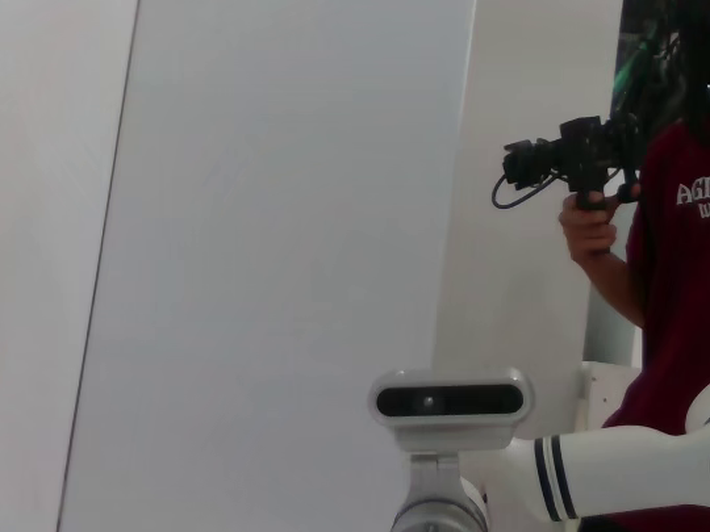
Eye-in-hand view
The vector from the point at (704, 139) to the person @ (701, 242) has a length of fifteen centimetres.
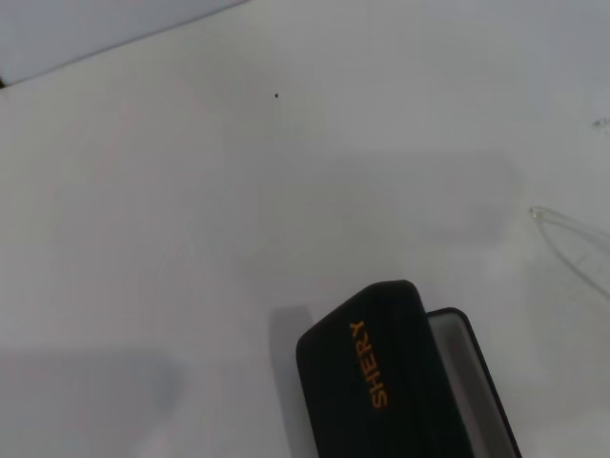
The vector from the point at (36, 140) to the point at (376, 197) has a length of nineteen centimetres.
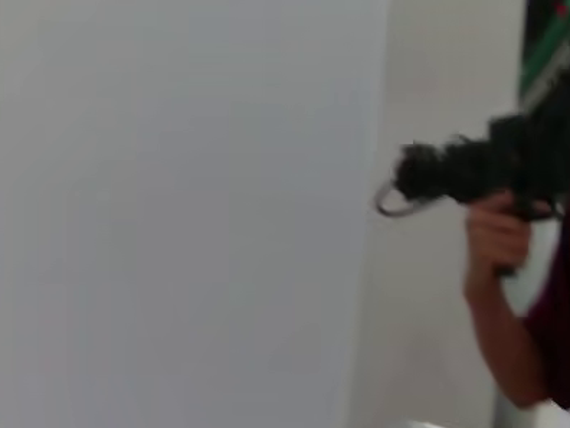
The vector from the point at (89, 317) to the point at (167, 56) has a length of twenty-six centimetres.
